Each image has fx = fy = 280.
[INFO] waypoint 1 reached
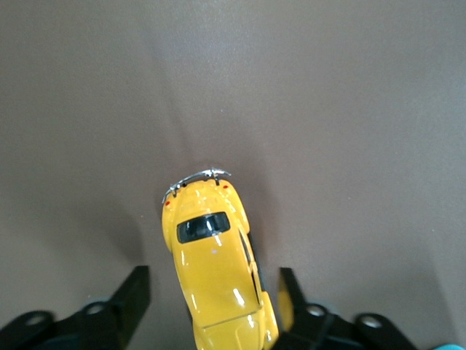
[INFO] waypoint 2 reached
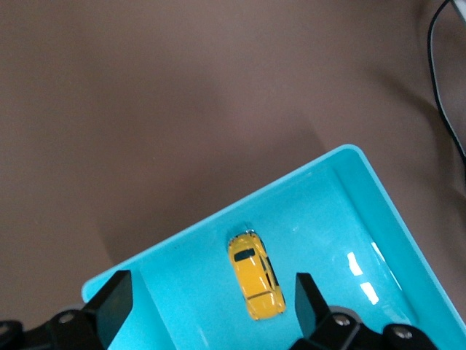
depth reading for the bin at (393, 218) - 9.6 inches
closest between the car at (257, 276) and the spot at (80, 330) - The spot at (80, 330)
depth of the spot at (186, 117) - 15.2 inches
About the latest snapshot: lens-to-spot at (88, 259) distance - 16.0 inches
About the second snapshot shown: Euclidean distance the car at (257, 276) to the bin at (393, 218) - 6.4 inches
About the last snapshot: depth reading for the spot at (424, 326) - 12.3 inches
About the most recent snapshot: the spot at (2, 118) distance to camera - 17.2 inches
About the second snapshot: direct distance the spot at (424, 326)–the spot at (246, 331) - 8.1 inches
